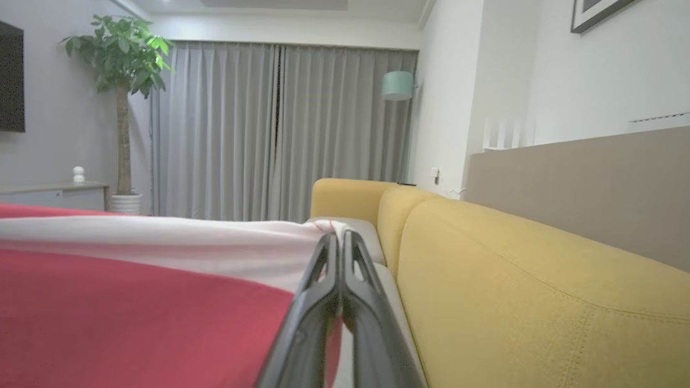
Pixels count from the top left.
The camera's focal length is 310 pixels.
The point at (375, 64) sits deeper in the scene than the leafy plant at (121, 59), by 2.7 feet.
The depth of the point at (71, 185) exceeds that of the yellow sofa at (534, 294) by 6.0 feet.
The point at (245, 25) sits 11.4 feet from the camera.
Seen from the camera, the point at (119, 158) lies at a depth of 9.5 feet.
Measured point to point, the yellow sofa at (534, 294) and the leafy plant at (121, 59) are 11.1 feet apart.
